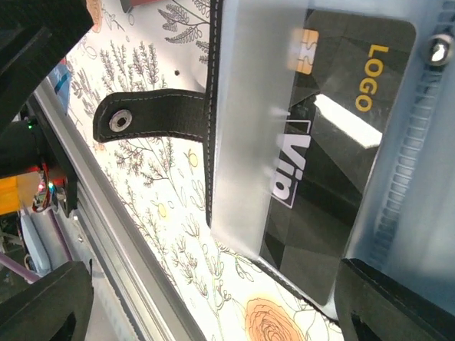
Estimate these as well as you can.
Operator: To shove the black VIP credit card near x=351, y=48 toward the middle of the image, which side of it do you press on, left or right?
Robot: right
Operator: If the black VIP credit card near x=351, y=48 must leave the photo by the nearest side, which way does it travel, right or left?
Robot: right
